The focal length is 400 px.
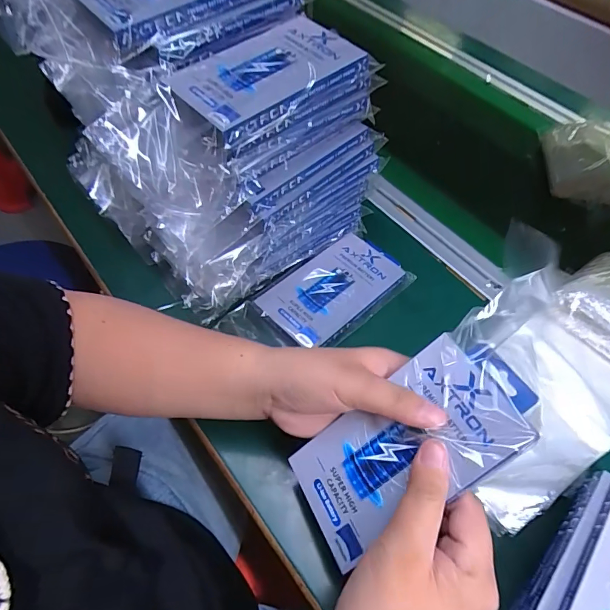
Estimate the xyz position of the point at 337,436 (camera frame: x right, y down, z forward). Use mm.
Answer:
(22, 86, 257)

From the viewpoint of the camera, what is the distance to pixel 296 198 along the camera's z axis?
33.4 centimetres

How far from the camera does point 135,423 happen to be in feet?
1.566

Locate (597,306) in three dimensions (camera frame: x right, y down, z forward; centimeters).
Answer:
(25.9, 0.2, 34.1)

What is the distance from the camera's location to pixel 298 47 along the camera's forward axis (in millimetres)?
321

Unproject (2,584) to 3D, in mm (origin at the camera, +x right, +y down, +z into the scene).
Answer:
(-115, 108, 156)

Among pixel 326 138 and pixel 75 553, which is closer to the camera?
pixel 75 553

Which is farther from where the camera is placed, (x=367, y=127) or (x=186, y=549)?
(x=367, y=127)

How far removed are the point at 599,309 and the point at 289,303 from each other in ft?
0.912

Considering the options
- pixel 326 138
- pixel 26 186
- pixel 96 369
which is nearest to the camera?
pixel 96 369

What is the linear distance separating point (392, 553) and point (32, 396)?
0.221 meters

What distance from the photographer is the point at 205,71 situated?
31.4 centimetres

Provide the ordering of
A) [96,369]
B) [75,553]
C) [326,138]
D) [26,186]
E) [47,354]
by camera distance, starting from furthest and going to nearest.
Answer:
[26,186] > [326,138] > [96,369] > [47,354] > [75,553]

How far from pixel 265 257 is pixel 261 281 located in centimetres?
4.4

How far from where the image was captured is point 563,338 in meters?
0.364

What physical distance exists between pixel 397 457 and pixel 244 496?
13.4 centimetres

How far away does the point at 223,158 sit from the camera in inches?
11.54

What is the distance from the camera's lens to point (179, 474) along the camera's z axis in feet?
1.453

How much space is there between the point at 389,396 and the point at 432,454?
1.53 inches

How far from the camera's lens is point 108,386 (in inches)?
11.82

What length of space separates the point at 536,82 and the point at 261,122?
0.636 meters

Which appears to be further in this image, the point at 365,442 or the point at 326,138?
the point at 326,138

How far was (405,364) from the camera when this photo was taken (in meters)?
0.251
